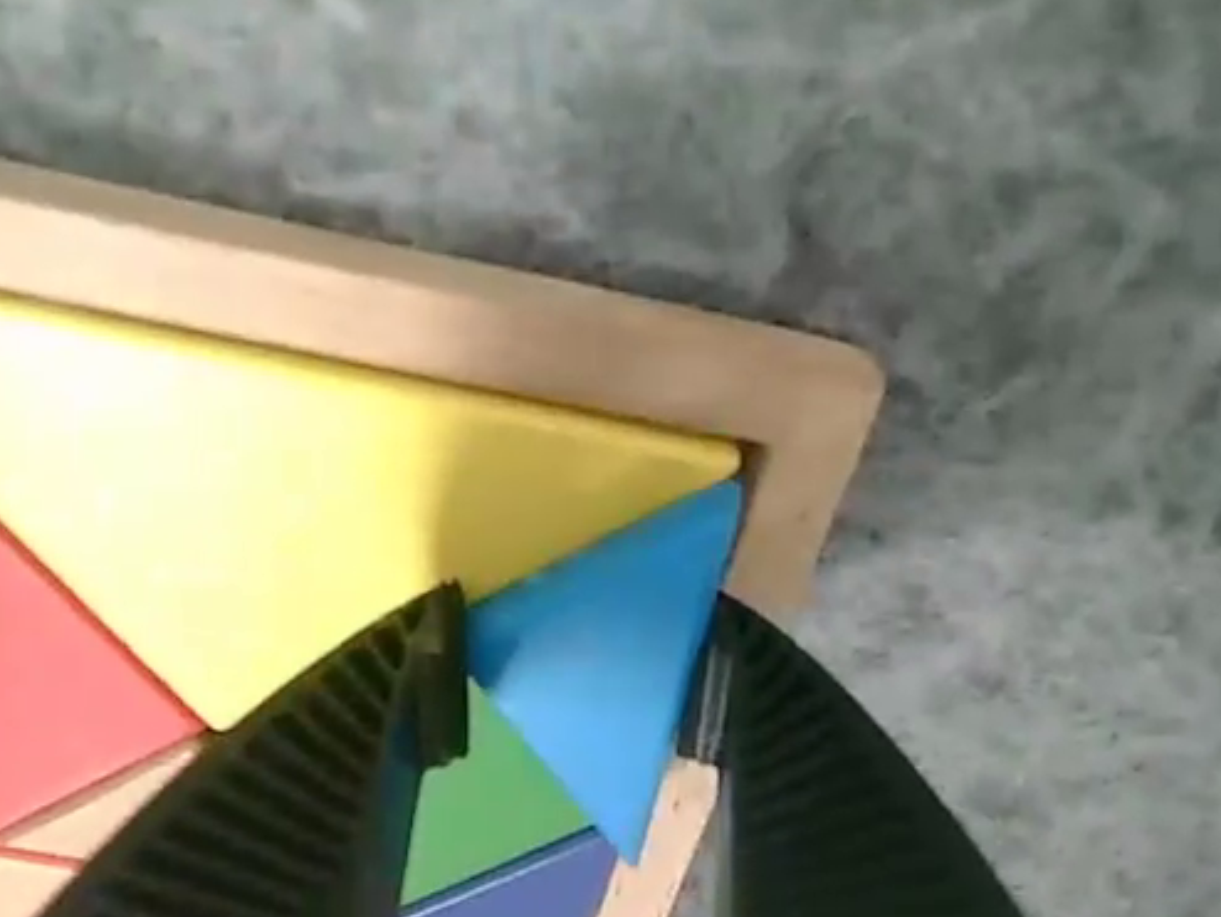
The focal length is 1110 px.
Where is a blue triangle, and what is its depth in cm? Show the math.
Pixel: (609, 611)
Edge pixels: (471, 609), (692, 673)
Span in pixels = sqrt((692 - 471)**2 + (673 - 609)**2) = 230 px
Physical span ~ 2.5 cm
Distance = focal length * physical span / span in pixels = 1110 * 2.5 / 230 = 12.1 cm
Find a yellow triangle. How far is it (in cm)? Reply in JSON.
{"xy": [213, 478], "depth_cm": 11.9}
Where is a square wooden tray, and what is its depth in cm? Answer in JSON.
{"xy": [263, 268], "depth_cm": 10.8}
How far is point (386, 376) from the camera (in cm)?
11.4
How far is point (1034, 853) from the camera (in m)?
0.155
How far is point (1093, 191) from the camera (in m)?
0.112
